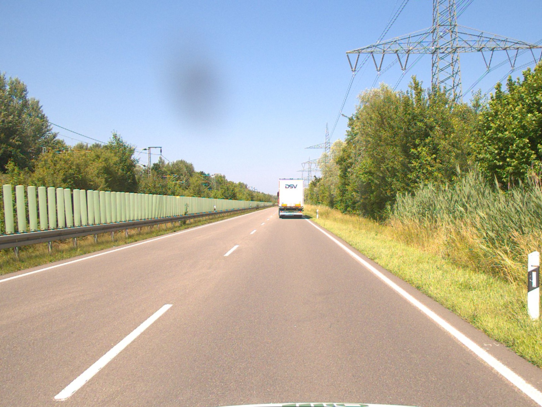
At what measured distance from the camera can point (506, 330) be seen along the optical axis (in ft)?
20.5

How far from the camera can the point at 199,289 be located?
975 centimetres

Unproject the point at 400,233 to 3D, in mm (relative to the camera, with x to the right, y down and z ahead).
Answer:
(4997, 1111, 20916)

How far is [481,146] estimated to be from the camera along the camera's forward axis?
1940 cm

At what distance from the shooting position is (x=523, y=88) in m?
17.6

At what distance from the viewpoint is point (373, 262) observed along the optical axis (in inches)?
555

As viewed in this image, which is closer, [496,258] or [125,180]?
[496,258]

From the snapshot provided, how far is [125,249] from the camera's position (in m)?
18.8

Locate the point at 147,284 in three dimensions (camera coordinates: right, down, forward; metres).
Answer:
(-2.31, 1.45, 10.39)

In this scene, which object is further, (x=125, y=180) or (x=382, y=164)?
(x=382, y=164)

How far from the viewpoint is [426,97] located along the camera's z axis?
106ft

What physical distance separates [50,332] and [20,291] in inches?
149

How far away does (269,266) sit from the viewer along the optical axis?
1311 cm

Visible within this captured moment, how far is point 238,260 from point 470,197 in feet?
20.0

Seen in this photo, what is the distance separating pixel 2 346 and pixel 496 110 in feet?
55.8

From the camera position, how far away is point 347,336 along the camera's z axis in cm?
630

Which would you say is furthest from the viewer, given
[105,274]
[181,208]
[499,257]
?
[181,208]

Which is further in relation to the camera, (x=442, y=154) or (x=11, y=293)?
(x=442, y=154)

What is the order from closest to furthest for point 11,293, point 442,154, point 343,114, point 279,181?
point 11,293 < point 442,154 < point 343,114 < point 279,181

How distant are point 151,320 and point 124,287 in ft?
10.6

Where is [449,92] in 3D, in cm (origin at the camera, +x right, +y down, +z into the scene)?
(1049, -621, 3167)

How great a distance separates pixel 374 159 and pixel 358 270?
99.5 feet

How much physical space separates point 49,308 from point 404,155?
89.4 feet
